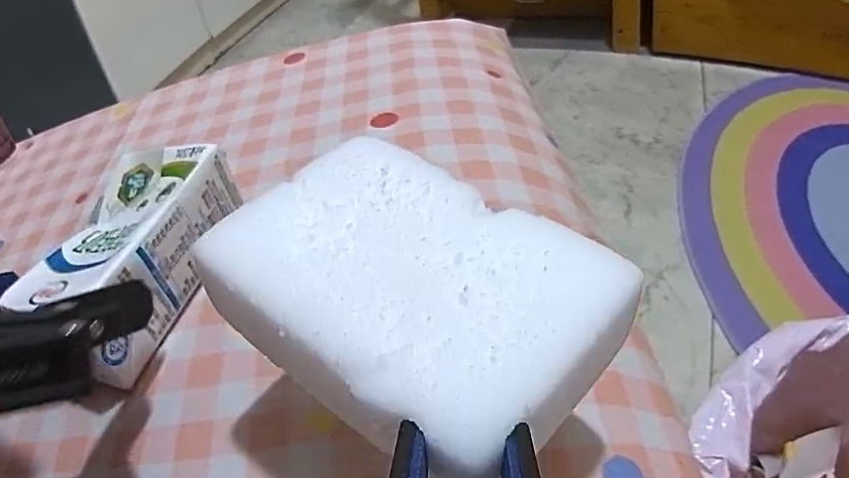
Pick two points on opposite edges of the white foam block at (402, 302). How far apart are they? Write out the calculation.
Real span ≈ 6.4 cm
Endpoints: (324, 404), (481, 200)
Span in the image = √((481 − 324)² + (404 − 200)²) = 257 px
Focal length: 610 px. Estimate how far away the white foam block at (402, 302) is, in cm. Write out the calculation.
Distance from the camera = focal length × real span ÷ span in the image = 610 × 6.4 ÷ 257 = 15.2 cm
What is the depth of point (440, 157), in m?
0.28
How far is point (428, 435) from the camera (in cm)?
11.6
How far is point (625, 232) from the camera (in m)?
0.83
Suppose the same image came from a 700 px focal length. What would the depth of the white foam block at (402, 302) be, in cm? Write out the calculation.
Distance from the camera = focal length × real span ÷ span in the image = 700 × 6.4 ÷ 257 = 17.4 cm
